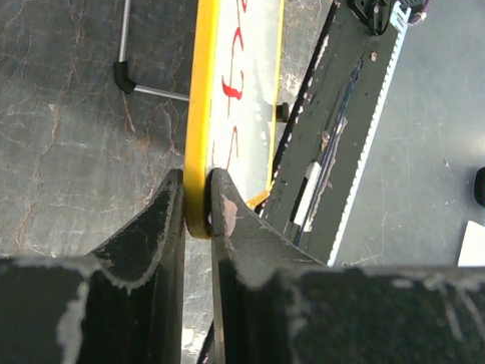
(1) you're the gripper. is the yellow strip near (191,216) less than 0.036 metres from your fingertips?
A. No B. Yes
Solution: A
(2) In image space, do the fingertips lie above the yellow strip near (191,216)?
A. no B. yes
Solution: B
